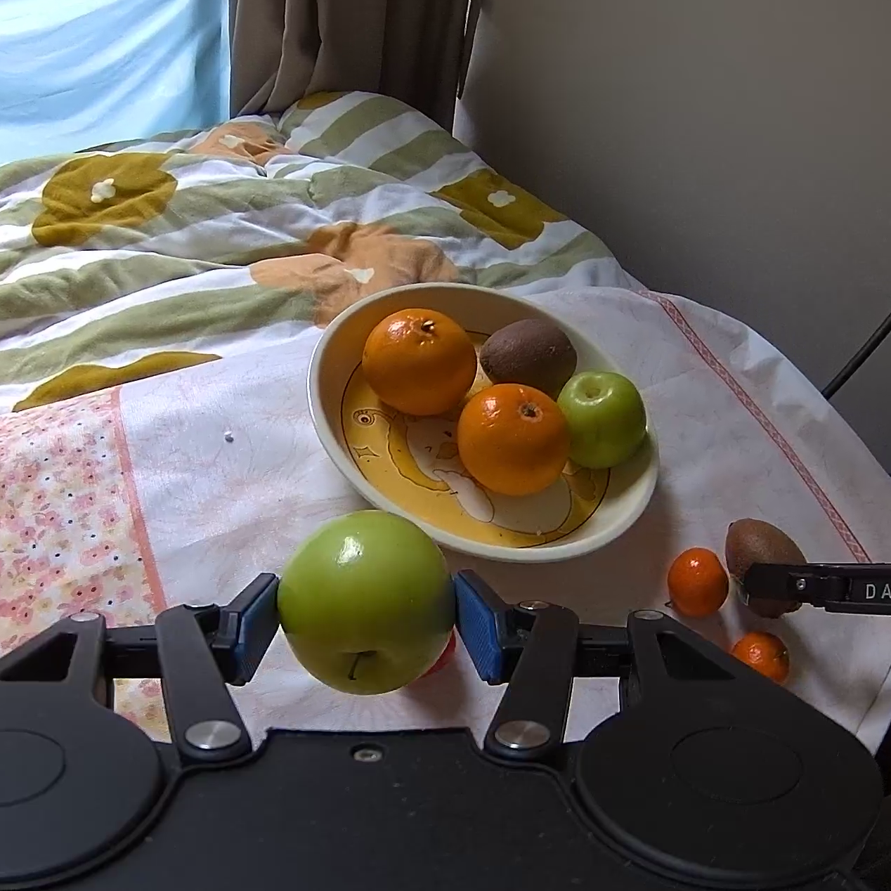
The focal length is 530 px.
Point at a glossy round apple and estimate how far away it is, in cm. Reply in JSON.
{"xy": [365, 610], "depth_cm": 12.2}
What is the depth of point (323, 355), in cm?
27.4
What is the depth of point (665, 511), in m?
0.282
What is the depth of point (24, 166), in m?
0.708
